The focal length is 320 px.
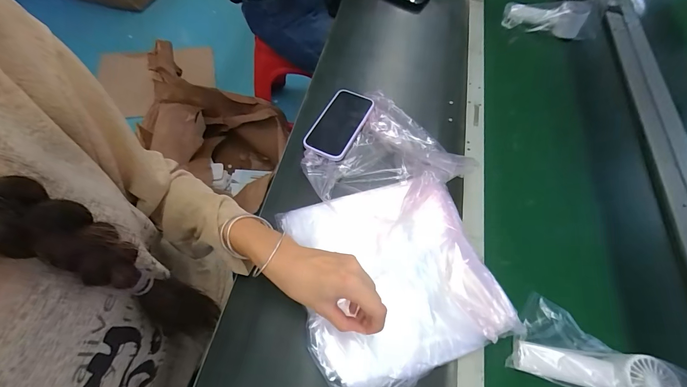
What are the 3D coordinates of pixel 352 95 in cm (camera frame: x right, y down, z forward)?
(1.7, -18.4, 60.1)

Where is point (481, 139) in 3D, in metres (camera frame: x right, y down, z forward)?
(0.246, -0.095, 0.572)

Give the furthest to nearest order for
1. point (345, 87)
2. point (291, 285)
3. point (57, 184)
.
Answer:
point (345, 87)
point (291, 285)
point (57, 184)

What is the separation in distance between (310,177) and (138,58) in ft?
4.167

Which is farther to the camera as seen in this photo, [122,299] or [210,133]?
[210,133]

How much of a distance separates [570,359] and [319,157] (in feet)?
1.393

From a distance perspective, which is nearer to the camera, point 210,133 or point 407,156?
point 407,156

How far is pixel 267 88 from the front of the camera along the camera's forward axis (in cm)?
120.7

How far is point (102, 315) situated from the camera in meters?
0.261

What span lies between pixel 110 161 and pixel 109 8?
1.782m

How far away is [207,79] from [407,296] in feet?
5.736

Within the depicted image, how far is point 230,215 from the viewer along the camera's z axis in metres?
0.384

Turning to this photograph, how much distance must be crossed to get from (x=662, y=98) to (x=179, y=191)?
0.993m

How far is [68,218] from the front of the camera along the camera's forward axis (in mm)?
213

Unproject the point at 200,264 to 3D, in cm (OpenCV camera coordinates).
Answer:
(-24.8, 12.3, 55.6)

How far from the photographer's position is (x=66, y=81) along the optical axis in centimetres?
26.0

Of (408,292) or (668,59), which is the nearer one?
(408,292)

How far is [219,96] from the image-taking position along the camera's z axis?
120.7 cm

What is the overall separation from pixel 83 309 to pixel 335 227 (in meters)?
0.284

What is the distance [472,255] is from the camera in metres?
0.424

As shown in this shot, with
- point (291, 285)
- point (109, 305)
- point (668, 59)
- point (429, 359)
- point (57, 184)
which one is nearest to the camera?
point (57, 184)

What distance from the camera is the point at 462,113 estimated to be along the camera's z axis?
1.966ft

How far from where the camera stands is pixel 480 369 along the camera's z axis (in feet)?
1.278
